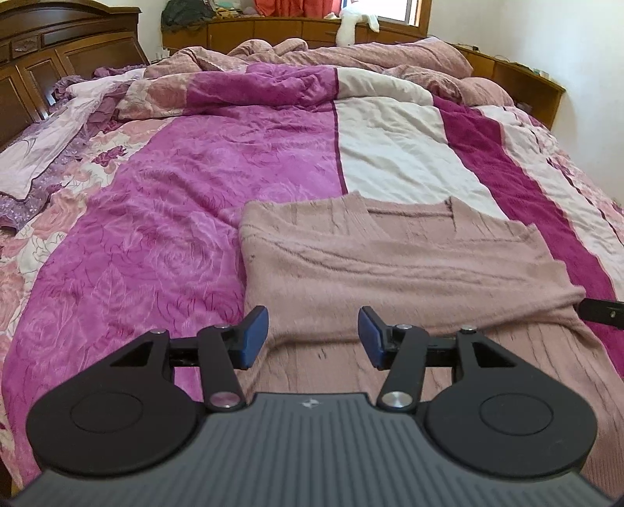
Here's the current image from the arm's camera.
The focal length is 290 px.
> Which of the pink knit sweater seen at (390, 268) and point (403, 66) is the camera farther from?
Point (403, 66)
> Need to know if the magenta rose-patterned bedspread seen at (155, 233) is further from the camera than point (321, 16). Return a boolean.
False
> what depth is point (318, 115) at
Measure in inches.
About 26.2 in
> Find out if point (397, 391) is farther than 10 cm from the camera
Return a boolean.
False
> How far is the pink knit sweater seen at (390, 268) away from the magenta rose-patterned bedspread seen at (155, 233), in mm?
About 276 mm
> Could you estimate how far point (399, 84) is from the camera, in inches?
About 27.0 in
